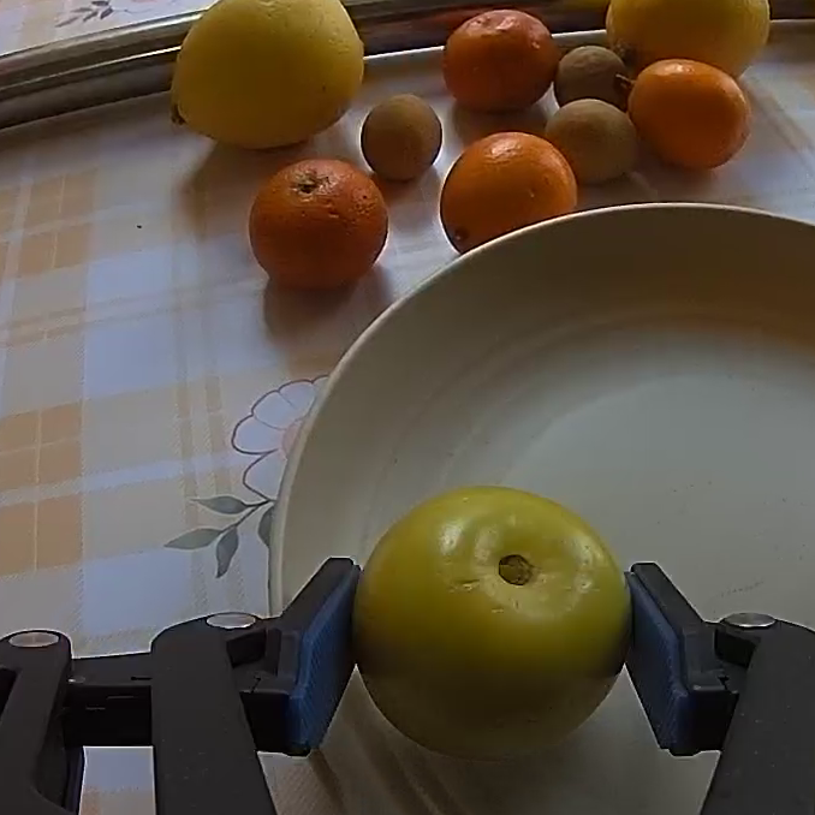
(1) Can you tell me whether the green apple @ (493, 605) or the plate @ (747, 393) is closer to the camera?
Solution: the green apple
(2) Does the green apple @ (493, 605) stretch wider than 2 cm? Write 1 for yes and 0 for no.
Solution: 1
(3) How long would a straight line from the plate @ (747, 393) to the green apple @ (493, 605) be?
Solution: around 0.126 m
